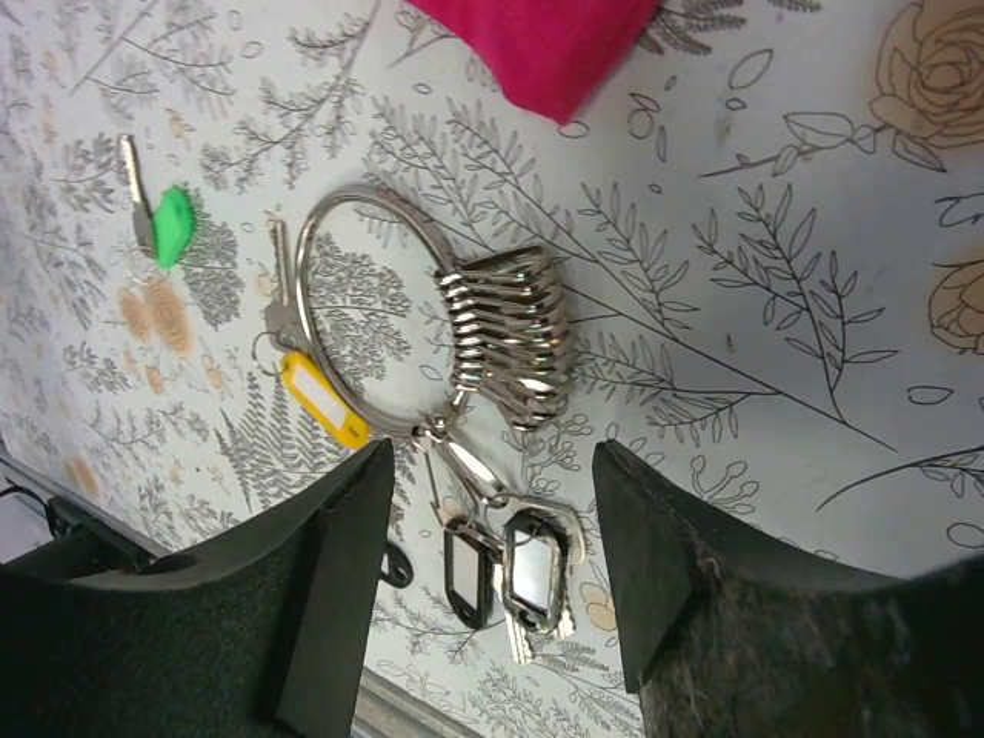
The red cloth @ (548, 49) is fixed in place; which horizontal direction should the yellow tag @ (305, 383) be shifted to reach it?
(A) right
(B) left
A
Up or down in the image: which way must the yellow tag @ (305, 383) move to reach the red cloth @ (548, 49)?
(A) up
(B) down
A
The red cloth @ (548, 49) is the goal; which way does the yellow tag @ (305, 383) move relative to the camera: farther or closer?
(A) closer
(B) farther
A
